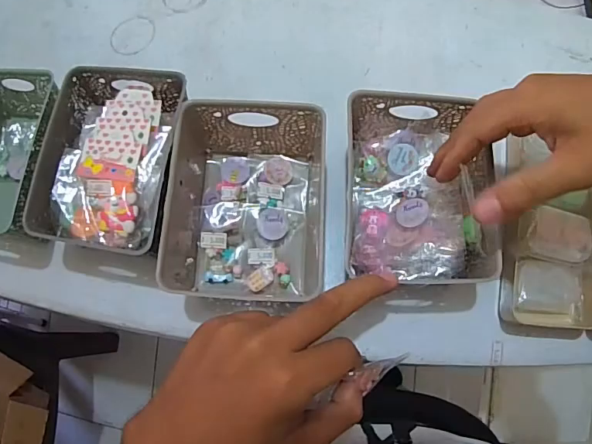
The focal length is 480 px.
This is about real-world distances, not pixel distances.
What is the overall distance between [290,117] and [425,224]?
126mm

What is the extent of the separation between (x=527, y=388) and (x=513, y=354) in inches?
29.94

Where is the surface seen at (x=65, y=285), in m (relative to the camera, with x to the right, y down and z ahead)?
(-0.199, 0.057, 0.374)

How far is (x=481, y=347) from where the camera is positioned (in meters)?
0.36

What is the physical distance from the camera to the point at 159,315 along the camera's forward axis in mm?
371

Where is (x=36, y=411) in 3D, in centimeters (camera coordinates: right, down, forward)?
(-52.9, 38.6, 80.4)

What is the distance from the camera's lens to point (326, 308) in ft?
0.86

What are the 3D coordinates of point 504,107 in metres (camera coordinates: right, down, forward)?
(0.120, -0.065, 0.252)

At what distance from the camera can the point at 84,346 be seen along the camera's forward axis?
1.09 meters

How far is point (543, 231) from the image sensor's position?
0.35 meters

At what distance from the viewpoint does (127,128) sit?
1.122ft

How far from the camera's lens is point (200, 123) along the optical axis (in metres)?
0.35

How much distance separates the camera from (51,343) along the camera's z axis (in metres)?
1.02

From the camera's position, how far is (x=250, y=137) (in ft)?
1.22

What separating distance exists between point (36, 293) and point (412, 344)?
1.050 feet
